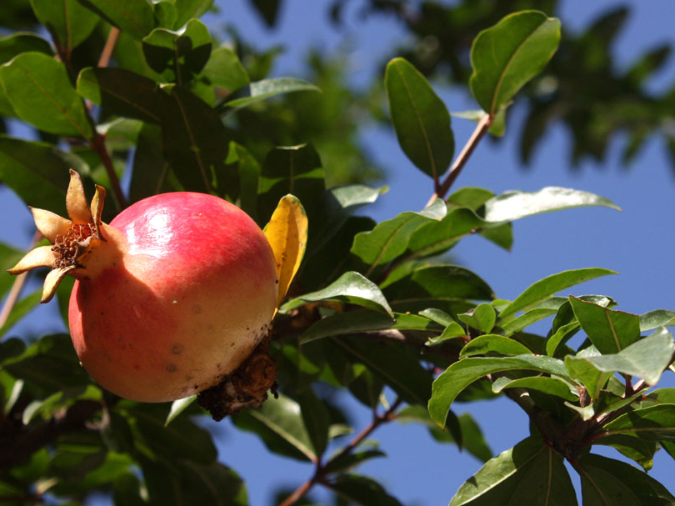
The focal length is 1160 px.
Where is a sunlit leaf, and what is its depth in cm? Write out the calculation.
Position in the image: (419, 117)
Opposite edges: (395, 58), (441, 174)
Apparent size = sqrt((441 - 395)**2 + (174 - 58)**2) = 125 px
Physical size ~ 5.0 cm
Depth = focal length * physical size / apparent size = 1160 * 5.0 / 125 = 46.4 cm
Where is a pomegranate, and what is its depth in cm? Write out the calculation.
Position in the image: (162, 293)
Opposite edges: (32, 209), (273, 365)
Apparent size = sqrt((273 - 32)**2 + (365 - 209)**2) = 287 px
Physical size ~ 8.9 cm
Depth = focal length * physical size / apparent size = 1160 * 8.9 / 287 = 36.0 cm
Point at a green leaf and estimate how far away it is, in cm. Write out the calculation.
Position in the image: (477, 371)
Opposite edges: (432, 393), (557, 359)
Apparent size = sqrt((557 - 432)**2 + (393 - 359)**2) = 130 px
Physical size ~ 4.0 cm
Depth = focal length * physical size / apparent size = 1160 * 4.0 / 130 = 35.7 cm
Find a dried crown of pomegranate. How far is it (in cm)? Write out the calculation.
Position in the image: (67, 237)
Opposite edges: (42, 301), (97, 185)
Apparent size = sqrt((97 - 42)**2 + (301 - 185)**2) = 128 px
Physical size ~ 4.0 cm
Depth = focal length * physical size / apparent size = 1160 * 4.0 / 128 = 36.2 cm
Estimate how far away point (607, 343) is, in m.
0.365
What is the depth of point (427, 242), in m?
0.440
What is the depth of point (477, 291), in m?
0.447
